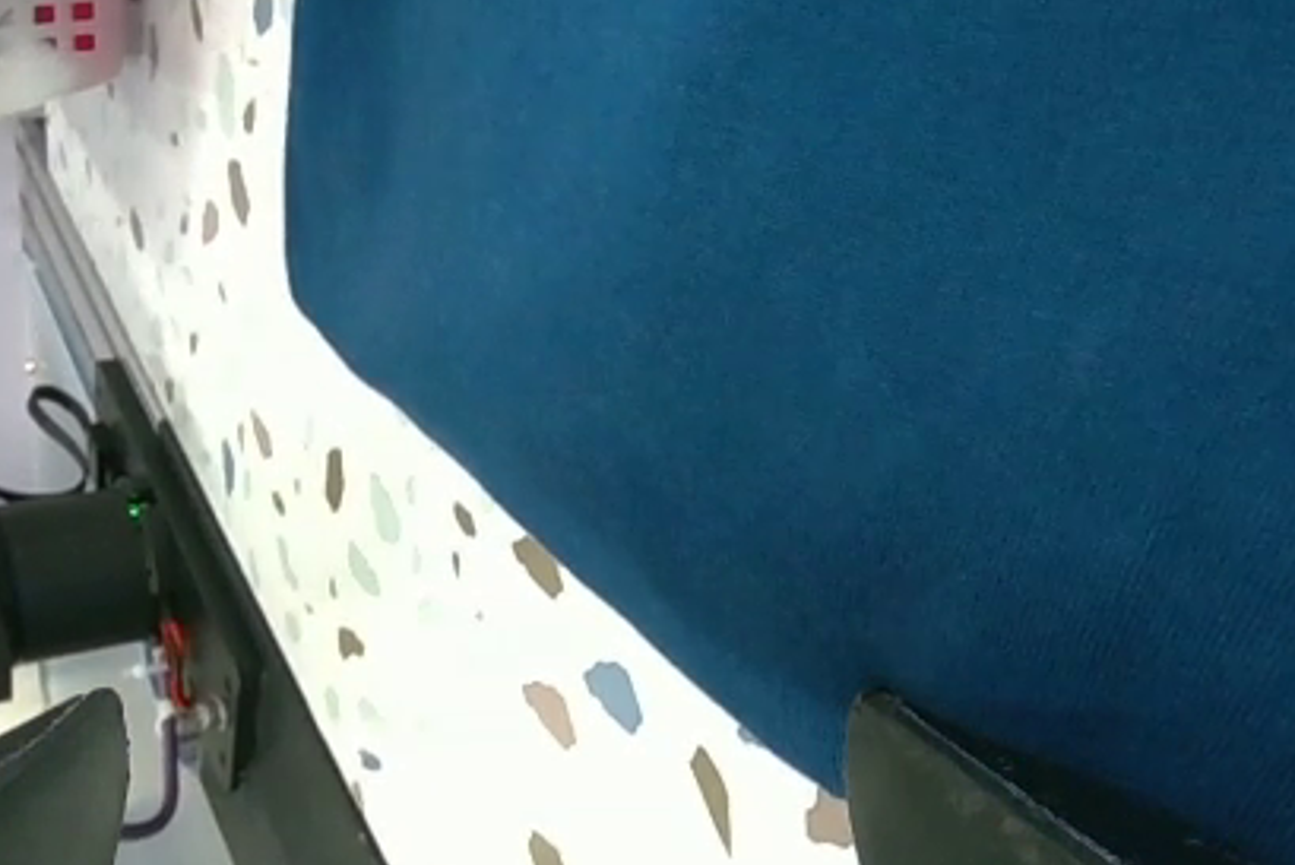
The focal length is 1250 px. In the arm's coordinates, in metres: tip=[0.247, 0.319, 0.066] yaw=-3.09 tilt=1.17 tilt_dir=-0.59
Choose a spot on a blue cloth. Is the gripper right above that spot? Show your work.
Blue cloth: at (916, 220)
Spot straight below the gripper: (751, 666)
Offset right in the image ≈ 0.024 m
Offset up in the image ≈ 0.058 m
Image right, in the arm's axes = (cos(yaw), sin(yaw)) = (cos(-3.09), sin(-3.09)) = (-0.999, -0.052)
Image up, in the arm's axes = (-sin(yaw), cos(yaw)) = (0.052, -0.999)
Move = offset right * image right + offset up * image up = 0.024 * (-0.999, -0.052) + 0.058 * (0.052, -0.999) = (-0.021, -0.059) m
Goal = tip + move = (0.247, 0.319) + (-0.021, -0.059) = (0.226, 0.260) m
Length of the move = sqrt((-0.021)^2 + (-0.059)^2) = 0.063 m
Lined up (within 0.02 m)? 0.063 >= 0.02, so no
